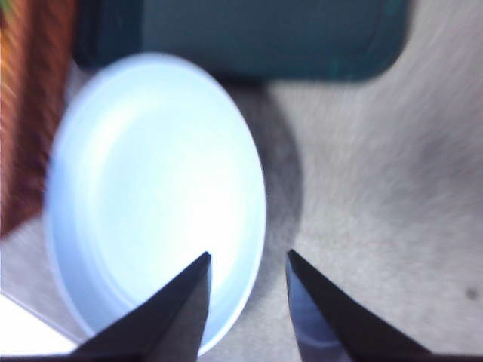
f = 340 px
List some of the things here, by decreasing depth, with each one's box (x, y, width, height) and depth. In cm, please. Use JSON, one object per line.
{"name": "brown woven basket", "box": [0, 0, 77, 236], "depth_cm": 26.5}
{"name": "white bowl", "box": [45, 54, 221, 300], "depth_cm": 25.1}
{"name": "dark green tray", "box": [75, 0, 334, 80], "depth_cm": 21.0}

